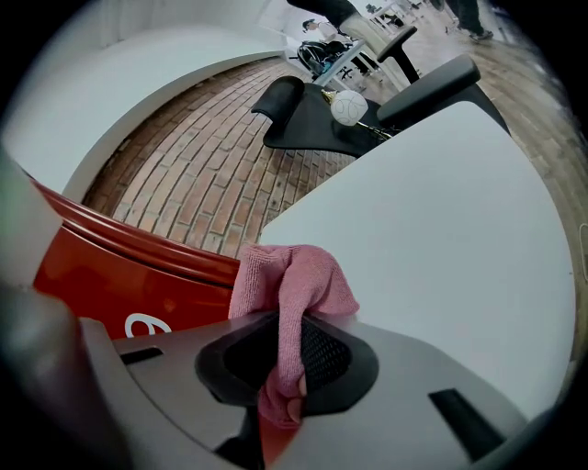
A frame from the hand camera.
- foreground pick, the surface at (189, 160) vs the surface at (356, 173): The surface at (356, 173).
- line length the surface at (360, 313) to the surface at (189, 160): 673mm.
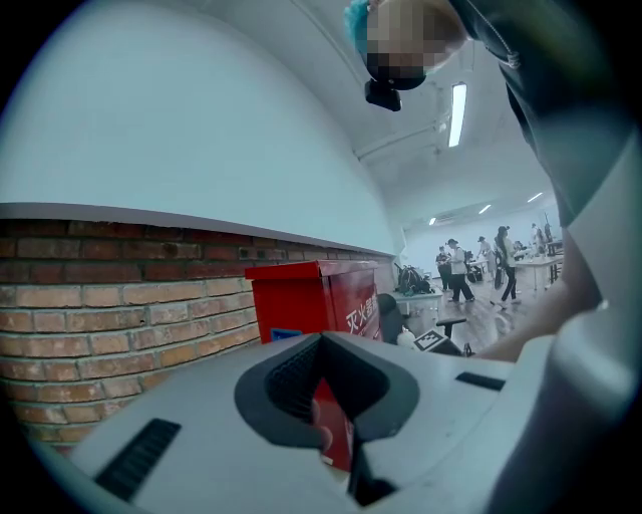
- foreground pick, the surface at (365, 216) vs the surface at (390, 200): The surface at (365, 216).
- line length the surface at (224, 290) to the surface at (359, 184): 1593mm.
